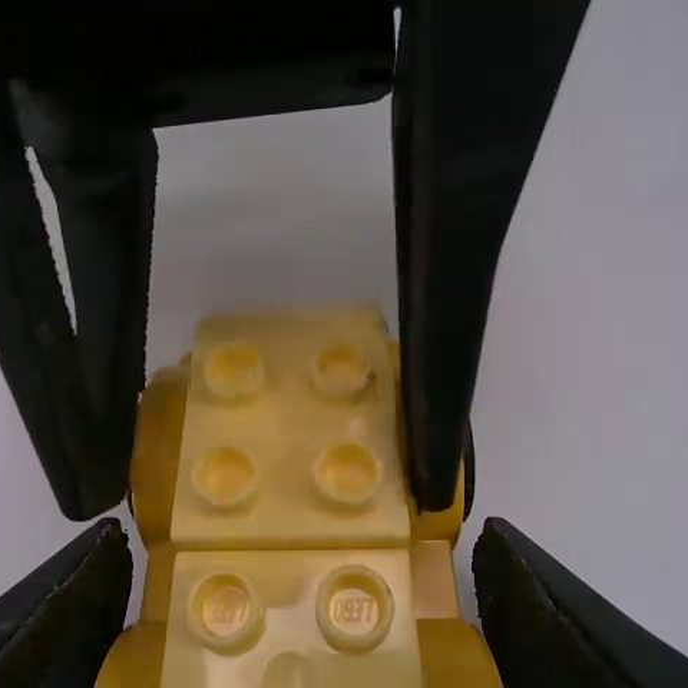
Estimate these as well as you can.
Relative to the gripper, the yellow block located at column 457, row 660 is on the right.
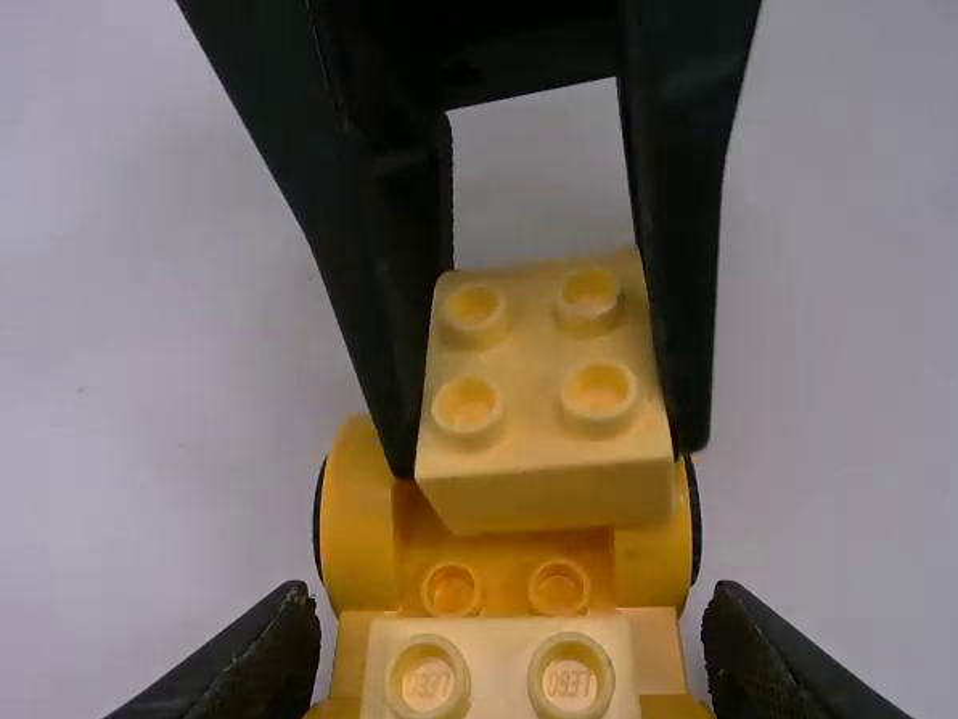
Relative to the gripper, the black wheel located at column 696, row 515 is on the right.
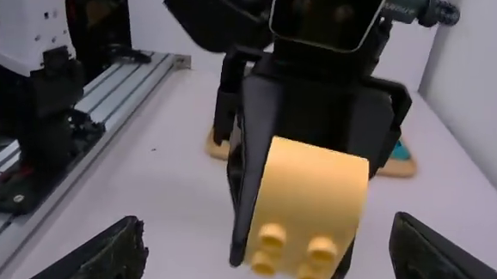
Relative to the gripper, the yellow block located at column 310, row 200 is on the right.
